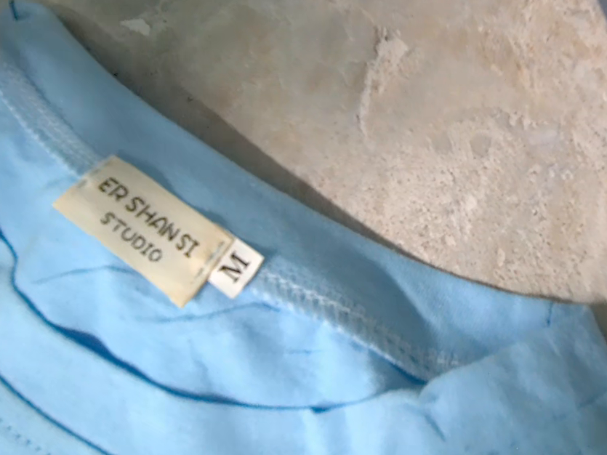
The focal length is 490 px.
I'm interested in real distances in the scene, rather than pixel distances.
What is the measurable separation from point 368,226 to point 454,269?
0.074 feet

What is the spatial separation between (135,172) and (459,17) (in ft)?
0.272

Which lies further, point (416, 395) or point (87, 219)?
point (87, 219)

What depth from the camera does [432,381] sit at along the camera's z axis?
91 millimetres

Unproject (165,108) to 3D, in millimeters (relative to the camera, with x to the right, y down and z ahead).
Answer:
(-35, -31, 148)

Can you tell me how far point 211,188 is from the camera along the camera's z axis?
124 mm

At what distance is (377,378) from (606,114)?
69mm

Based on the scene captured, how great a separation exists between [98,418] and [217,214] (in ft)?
0.163

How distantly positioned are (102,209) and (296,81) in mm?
52

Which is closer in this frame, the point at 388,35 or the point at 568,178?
the point at 568,178

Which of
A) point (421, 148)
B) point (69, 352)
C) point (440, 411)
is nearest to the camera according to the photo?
point (440, 411)

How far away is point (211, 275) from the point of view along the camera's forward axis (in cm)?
11.6

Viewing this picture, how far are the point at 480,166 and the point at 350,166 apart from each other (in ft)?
0.104

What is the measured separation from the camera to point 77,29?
0.167m

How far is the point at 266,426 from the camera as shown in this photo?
10.8 centimetres

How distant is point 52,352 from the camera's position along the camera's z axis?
0.136 m

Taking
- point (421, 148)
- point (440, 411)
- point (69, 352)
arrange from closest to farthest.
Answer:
point (440, 411)
point (421, 148)
point (69, 352)

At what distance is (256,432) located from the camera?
0.356ft

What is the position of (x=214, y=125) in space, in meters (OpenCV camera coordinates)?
(-0.021, -0.025, 0.140)

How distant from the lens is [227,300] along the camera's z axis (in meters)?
0.114

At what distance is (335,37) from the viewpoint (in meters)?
0.123

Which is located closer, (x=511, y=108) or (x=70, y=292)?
(x=511, y=108)

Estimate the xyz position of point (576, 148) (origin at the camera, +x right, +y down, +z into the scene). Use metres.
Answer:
(0.057, -0.016, 0.091)
